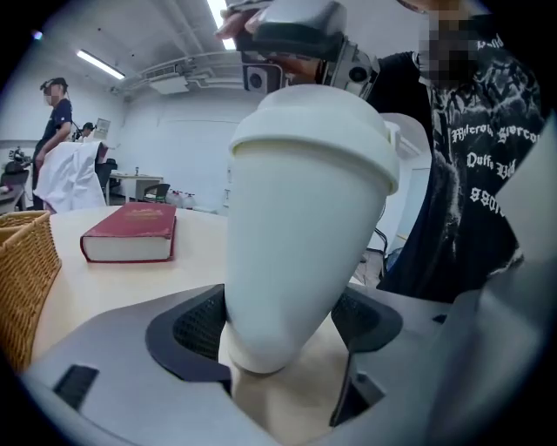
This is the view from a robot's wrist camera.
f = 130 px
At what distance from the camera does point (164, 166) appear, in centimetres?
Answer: Point (164, 166) sits about 243.2 centimetres away.
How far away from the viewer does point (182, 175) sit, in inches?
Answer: About 99.2 inches from the camera.
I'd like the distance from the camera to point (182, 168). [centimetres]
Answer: Maybe 248.5 centimetres.
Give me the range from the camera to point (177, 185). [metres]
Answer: I'd say 2.554 metres.
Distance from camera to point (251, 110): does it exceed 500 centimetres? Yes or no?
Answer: no
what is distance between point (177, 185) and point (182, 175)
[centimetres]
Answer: My estimate is 24.8 centimetres.
